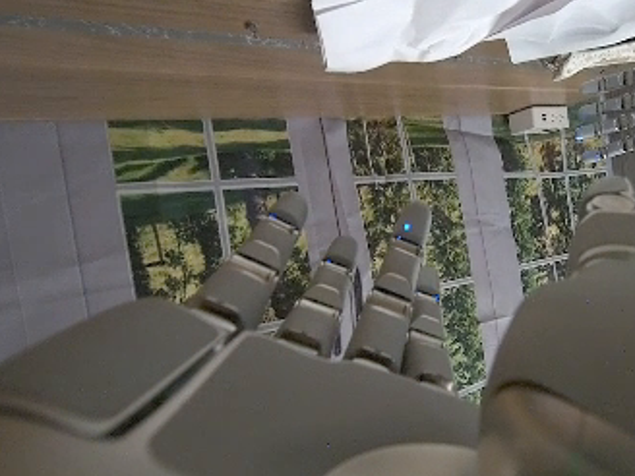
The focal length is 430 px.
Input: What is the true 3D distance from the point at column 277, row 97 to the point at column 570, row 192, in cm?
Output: Roughly 82.1 cm.
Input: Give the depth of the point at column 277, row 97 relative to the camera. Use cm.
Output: It's 61.5 cm away.
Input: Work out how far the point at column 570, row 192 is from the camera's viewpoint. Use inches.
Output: About 40.2 in from the camera.
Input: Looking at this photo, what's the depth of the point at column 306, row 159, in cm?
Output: Approximately 73.4 cm.
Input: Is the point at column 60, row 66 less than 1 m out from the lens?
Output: Yes.
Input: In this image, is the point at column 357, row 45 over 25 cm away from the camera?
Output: Yes.
